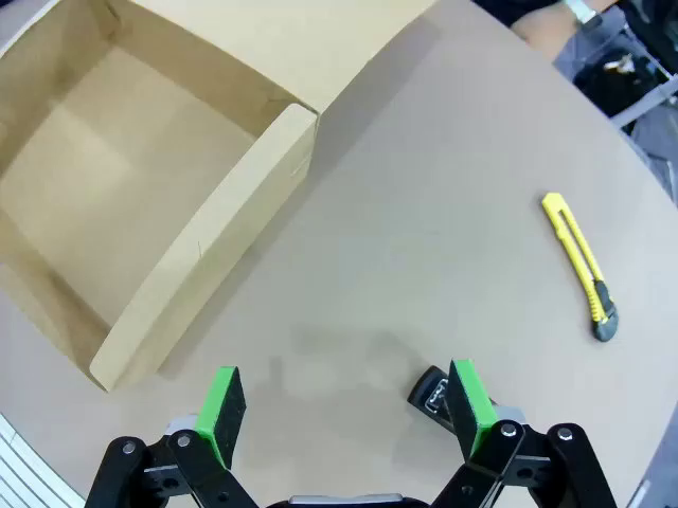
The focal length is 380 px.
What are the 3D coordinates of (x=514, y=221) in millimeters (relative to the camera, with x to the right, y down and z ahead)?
(146, -34, 296)

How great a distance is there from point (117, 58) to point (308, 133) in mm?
224

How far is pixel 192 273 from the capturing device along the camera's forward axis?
174 mm

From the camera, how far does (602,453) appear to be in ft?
0.918

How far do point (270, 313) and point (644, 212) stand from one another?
0.402 m

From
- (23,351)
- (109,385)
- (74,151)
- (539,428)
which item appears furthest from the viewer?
(539,428)

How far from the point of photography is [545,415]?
0.905ft

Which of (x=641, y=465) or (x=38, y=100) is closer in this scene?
(x=38, y=100)

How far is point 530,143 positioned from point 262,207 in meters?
0.250

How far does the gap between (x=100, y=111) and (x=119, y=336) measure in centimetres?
21.2

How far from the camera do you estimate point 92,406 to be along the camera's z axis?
0.226 m

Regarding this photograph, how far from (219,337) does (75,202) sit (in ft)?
0.511

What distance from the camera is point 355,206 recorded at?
0.277 m

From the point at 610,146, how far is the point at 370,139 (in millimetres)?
277

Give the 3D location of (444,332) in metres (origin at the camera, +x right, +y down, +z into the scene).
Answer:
(0.078, 0.052, 0.273)

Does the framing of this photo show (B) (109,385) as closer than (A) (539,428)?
Yes

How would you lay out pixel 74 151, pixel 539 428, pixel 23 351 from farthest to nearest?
pixel 539 428 → pixel 74 151 → pixel 23 351

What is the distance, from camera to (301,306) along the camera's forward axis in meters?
0.261

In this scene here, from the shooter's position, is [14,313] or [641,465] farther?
[641,465]

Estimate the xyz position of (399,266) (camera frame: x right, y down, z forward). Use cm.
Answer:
(4.4, 0.3, 27.6)

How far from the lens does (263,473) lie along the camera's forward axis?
0.238 m

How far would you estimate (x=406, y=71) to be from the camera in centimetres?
30.3

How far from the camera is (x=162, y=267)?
166 millimetres
